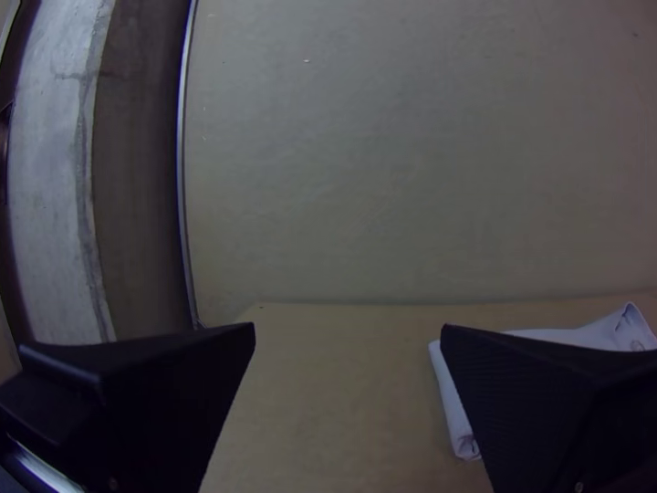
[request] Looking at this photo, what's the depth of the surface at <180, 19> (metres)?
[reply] 0.519 metres
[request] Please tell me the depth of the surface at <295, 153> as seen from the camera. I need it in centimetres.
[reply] 56.4 centimetres
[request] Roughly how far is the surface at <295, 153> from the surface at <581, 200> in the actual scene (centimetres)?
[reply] 57.7 centimetres
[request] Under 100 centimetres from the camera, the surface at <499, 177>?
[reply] Yes
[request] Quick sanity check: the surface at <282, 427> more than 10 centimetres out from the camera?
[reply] Yes
